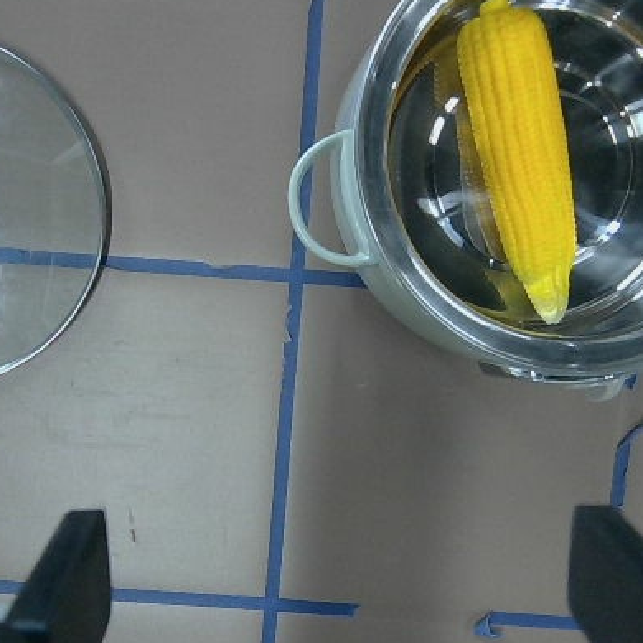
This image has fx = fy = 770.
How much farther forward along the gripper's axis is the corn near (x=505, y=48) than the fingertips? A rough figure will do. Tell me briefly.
Roughly 31 centimeters ahead of the tips.
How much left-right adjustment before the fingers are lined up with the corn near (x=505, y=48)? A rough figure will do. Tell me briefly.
My estimate is 11 centimeters to the right.
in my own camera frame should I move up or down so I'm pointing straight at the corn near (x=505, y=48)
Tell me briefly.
Head up to aim at the corn near (x=505, y=48).
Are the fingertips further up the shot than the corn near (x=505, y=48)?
No.
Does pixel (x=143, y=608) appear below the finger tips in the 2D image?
Yes.
